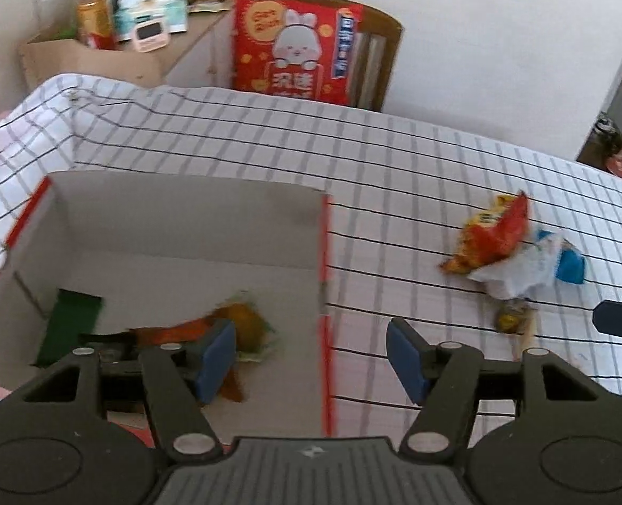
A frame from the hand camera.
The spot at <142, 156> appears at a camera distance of 51.4 cm.
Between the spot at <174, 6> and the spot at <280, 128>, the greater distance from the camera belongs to the spot at <174, 6>.
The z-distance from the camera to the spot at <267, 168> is 51.5 cm.
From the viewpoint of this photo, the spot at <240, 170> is 50.9 cm away.
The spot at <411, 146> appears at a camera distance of 57.6 cm.
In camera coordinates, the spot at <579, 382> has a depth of 7.0 cm.
